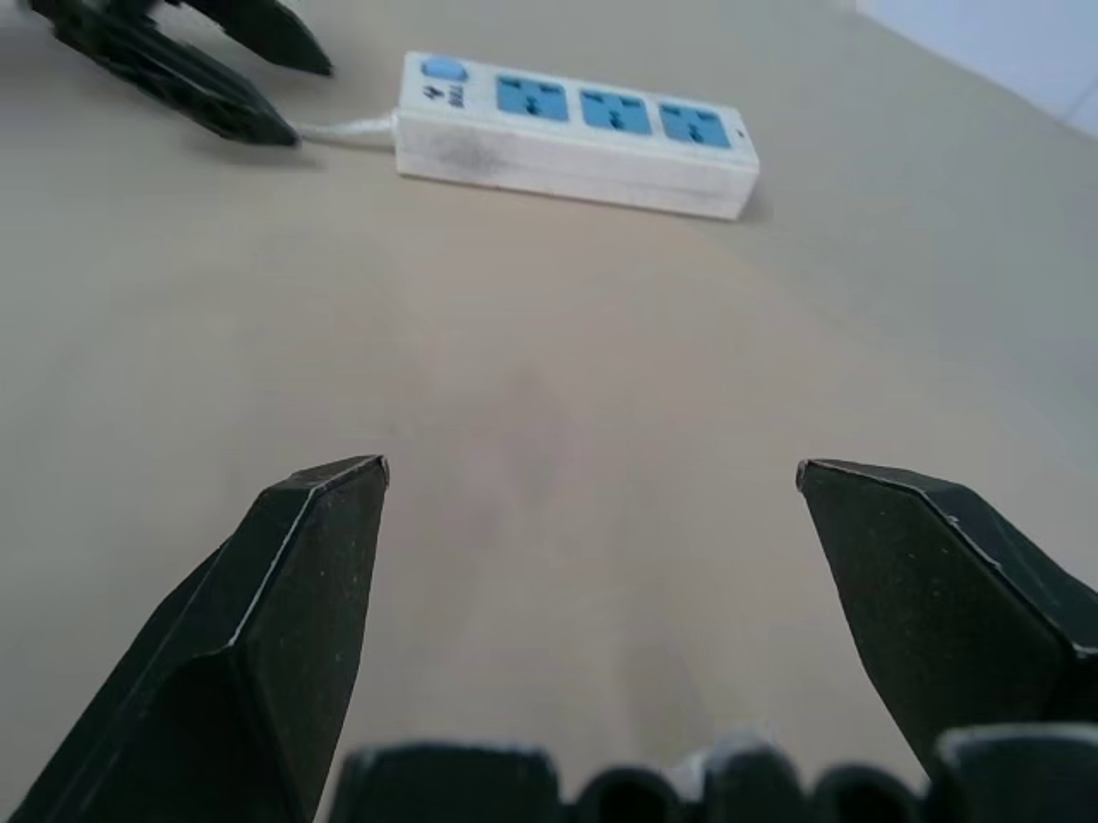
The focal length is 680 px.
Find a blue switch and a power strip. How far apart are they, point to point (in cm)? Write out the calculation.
Blue switch: at (436, 67), depth ~ 31.4 cm
Power strip: at (474, 124), depth ~ 30.5 cm
Offset in the image plane ~ 3.5 cm
Depth offset = 31.4 - 30.5 = 0.9 cm
Distance = sqrt(offset in the image plane**2 + depth offset**2) = sqrt(3.5**2 + 0.9**2) = 3.6 cm
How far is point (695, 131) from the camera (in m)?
0.34
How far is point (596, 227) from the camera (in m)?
0.34
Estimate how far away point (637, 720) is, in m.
0.18
